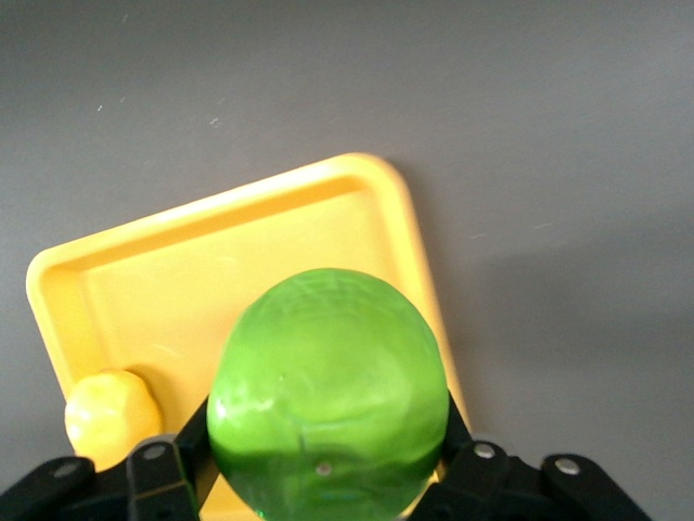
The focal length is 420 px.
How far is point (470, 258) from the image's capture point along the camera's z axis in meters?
0.30

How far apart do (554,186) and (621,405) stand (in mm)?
163

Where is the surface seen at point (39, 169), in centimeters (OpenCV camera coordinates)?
(-26.5, -7.9, 35.5)

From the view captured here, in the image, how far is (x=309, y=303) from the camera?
132 millimetres

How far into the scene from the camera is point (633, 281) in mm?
280

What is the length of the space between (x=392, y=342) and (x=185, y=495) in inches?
2.59

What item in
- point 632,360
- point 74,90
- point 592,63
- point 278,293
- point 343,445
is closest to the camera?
point 343,445

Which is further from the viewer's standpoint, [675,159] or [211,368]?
[211,368]

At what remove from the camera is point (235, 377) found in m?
0.12

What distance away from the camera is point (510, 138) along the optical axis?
27.9cm

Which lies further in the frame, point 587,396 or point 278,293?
point 587,396

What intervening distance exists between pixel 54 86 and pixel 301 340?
0.35 meters

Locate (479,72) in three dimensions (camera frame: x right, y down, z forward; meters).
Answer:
(0.086, -0.126, 0.276)

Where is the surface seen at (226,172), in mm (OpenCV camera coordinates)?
(-95, -69, 321)

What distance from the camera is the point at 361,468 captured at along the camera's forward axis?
0.376 feet

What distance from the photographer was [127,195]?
1.123 ft

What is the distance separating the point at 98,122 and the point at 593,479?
1.278ft

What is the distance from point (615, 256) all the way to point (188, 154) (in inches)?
12.50

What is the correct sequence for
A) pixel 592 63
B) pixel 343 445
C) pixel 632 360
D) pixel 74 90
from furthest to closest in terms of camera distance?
pixel 74 90 → pixel 632 360 → pixel 592 63 → pixel 343 445

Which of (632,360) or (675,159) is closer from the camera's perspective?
(675,159)

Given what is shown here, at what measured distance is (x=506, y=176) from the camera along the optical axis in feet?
0.93

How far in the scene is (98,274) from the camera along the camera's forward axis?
0.36 m

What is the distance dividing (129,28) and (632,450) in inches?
19.17
